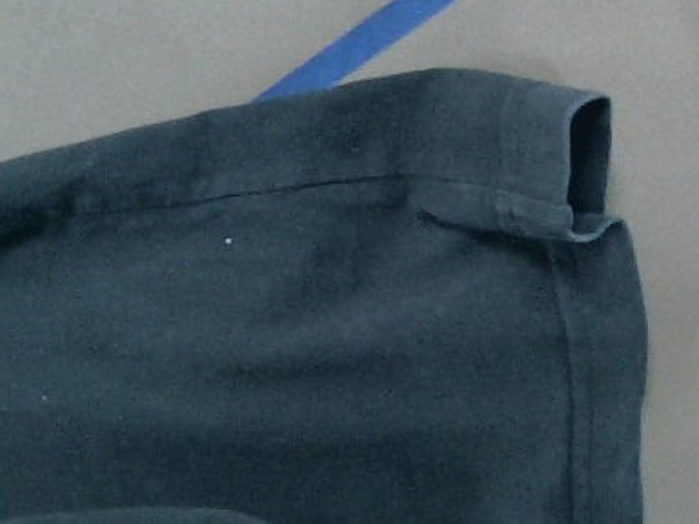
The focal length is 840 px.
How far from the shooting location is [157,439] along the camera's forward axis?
10.13 inches

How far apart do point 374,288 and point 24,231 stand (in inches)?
4.36

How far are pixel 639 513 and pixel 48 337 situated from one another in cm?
18.8

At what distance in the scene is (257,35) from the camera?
24.4 cm

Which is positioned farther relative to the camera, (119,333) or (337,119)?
(119,333)

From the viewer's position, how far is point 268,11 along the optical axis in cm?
24.2

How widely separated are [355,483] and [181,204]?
97mm

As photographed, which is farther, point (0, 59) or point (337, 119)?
point (0, 59)

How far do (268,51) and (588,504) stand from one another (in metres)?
0.161

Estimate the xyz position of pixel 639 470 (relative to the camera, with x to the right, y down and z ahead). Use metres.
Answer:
(0.086, 0.062, 0.244)

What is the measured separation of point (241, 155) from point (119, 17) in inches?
2.15

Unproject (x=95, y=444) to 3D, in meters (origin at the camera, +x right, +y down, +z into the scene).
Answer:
(-0.079, 0.057, 0.262)

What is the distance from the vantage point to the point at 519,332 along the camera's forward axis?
0.238 metres

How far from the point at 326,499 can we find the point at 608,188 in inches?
4.78

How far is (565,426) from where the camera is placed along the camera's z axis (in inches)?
9.48

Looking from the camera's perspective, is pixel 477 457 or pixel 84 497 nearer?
pixel 477 457

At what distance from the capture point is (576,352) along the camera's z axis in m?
0.239

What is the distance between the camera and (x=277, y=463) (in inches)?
9.81

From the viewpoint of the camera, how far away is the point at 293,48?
0.243m

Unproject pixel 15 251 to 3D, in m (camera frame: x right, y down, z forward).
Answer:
(-0.104, -0.003, 0.266)

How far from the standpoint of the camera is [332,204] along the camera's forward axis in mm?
245
